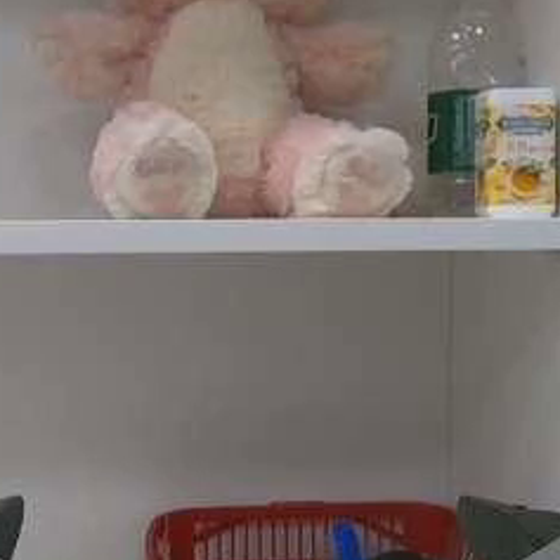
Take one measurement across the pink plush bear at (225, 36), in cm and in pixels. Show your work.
Actual size ≈ 23.8 cm
Edges: (41, 36), (386, 36)
Apparent size = 386 − 41 = 345 px
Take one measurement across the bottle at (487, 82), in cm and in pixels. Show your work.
Actual size ≈ 6.0 cm
Edges: (428, 81), (520, 84)
Apparent size = √((520 − 428)² + (84 − 81)²) = 92 px
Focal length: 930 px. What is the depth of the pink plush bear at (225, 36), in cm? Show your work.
Distance from the camera = focal length × actual size ÷ apparent size = 930 × 23.8 ÷ 345 = 64.2 cm
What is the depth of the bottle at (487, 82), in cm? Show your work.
Distance from the camera = focal length × actual size ÷ apparent size = 930 × 6.0 ÷ 92 = 60.7 cm
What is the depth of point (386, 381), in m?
0.776
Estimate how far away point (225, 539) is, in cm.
76.1
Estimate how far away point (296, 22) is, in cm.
66.6
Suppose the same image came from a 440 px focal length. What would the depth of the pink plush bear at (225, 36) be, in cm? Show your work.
Distance from the camera = focal length × actual size ÷ apparent size = 440 × 23.8 ÷ 345 = 30.4 cm
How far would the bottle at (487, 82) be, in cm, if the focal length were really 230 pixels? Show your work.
Distance from the camera = focal length × actual size ÷ apparent size = 230 × 6.0 ÷ 92 = 15.0 cm
